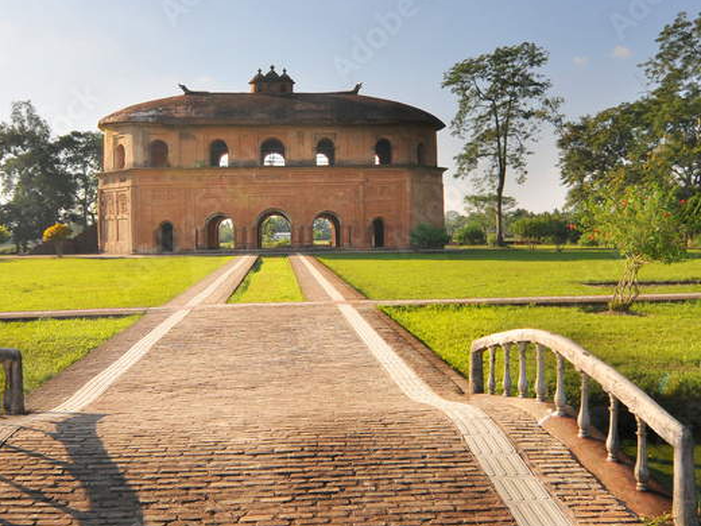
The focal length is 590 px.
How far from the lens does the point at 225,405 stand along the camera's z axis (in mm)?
5566

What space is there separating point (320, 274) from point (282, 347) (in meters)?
10.7

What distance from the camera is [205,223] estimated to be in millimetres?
34870

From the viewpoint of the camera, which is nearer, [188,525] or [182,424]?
[188,525]

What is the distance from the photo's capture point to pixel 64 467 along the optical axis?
13.0 feet

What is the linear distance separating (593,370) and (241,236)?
32.0 m

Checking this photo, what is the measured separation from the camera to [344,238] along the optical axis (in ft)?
118

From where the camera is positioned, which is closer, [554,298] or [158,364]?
[158,364]

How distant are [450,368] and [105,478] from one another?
4670 millimetres

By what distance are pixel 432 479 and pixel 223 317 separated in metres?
7.78

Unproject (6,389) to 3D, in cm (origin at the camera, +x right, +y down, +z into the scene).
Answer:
(-334, 121, 558)

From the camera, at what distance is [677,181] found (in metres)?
33.9

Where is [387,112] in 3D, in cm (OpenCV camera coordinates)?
(225, -956, 3677)

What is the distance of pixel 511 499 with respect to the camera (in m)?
3.80

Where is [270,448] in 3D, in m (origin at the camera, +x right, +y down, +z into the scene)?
(-0.57, 1.28, 4.16)

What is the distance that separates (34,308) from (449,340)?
29.7 feet

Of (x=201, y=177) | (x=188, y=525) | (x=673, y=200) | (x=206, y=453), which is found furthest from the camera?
(x=201, y=177)

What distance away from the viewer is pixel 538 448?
440cm

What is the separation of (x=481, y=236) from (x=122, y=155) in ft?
83.8

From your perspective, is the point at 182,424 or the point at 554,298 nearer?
the point at 182,424

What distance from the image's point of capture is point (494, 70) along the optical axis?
38484mm

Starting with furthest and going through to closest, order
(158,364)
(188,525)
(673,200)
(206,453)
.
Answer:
(673,200) → (158,364) → (206,453) → (188,525)

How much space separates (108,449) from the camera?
4.20m
